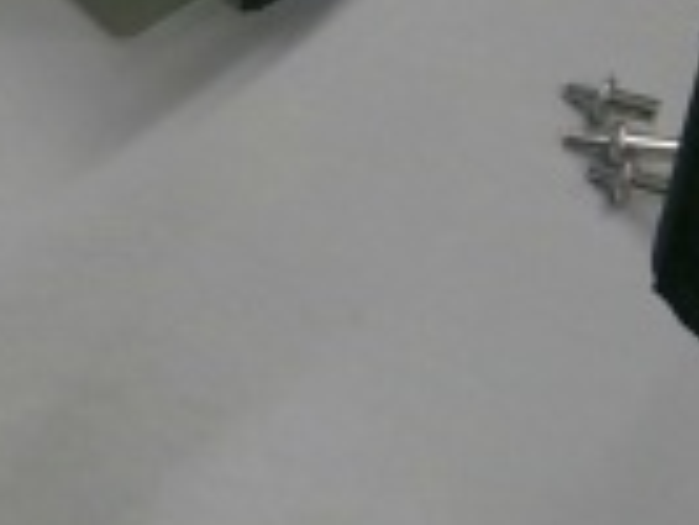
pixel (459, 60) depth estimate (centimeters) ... 23.3
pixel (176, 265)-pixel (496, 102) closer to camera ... pixel (176, 265)
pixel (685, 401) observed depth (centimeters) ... 21.1
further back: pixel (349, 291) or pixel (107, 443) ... pixel (349, 291)
